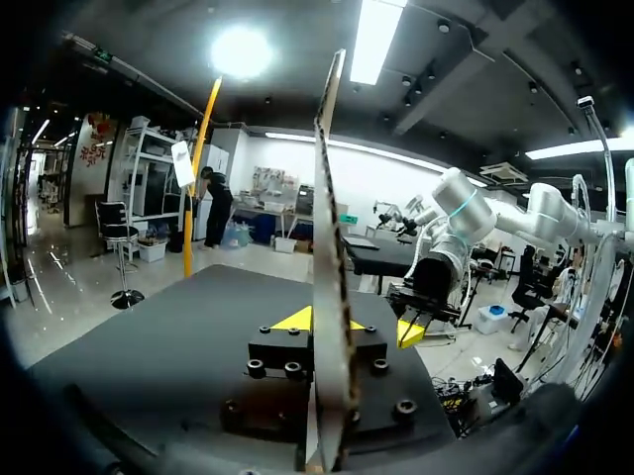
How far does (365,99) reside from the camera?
3.39 meters

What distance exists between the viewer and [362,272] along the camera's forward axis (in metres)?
1.34

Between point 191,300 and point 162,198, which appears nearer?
point 191,300

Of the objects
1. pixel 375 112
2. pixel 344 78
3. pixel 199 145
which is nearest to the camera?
pixel 199 145

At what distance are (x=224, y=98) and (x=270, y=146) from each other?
1.73 metres

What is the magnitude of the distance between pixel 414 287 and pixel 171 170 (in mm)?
3856

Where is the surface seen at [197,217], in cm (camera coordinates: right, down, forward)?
(-230.7, -28.7, 351.3)

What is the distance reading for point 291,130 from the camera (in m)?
4.38

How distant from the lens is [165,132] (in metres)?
2.29

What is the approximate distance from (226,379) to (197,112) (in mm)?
5007

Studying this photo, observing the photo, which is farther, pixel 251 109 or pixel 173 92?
pixel 251 109

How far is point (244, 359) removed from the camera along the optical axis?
0.31m

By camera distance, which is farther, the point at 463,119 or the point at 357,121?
the point at 357,121

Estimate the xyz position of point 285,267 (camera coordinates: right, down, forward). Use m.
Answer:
(-0.507, 0.546, 3.167)

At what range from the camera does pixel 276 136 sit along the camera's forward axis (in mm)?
4593

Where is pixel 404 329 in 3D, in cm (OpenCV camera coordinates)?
(12.5, 14.1, 26.3)

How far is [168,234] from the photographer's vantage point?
2.67m

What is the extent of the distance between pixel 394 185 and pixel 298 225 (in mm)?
2505

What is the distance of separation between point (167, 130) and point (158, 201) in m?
1.14

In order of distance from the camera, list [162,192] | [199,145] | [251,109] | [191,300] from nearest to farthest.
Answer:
1. [191,300]
2. [199,145]
3. [162,192]
4. [251,109]

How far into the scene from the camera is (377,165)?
4.77 metres

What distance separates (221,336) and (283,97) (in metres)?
4.53

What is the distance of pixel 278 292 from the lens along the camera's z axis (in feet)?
2.08
